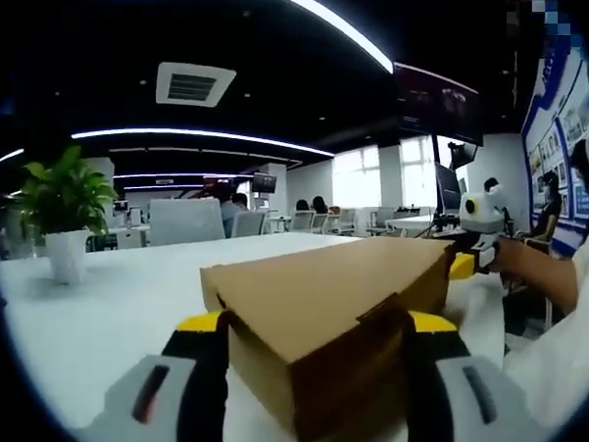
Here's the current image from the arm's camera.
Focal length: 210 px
Which one is farther, camera-wise: the spot at pixel (402, 100) or the spot at pixel (402, 223)? Use a full sentence.
Answer: Checking the spot at pixel (402, 100) against the spot at pixel (402, 223), the farther from the camera turns out to be the spot at pixel (402, 223).
Depth to the spot at pixel (358, 162), please. Use a full sentence.
Answer: The camera depth at the spot at pixel (358, 162) is 5.5 m.
what is distance of the spot at pixel (247, 174) to the camera
Use a full sentence.
Answer: From where the picture was taken, the spot at pixel (247, 174) is about 6.1 m away.
Work out how far the spot at pixel (160, 98) is from the camera's viewpoint. Use a full sentence.
Answer: The image puts the spot at pixel (160, 98) at a depth of 2.0 m.
Which has the lower depth value, the spot at pixel (423, 87) or the spot at pixel (188, 98)? Use a full sentence.
Answer: Of the spot at pixel (423, 87) and the spot at pixel (188, 98), the shallower in depth is the spot at pixel (423, 87).
Kindly provide the distance between the spot at pixel (188, 98) and the spot at pixel (402, 100). Use a full sentence.
Answer: In the real scene, the spot at pixel (188, 98) and the spot at pixel (402, 100) are separated by 2.7 m, point to point.
